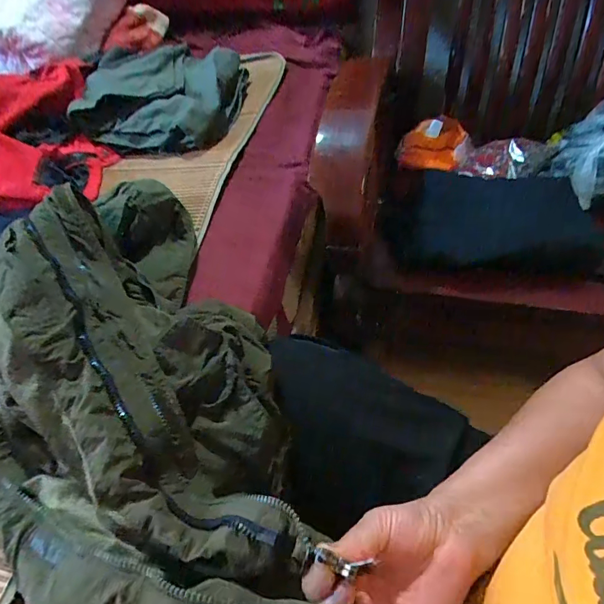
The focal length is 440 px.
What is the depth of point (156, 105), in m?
0.789
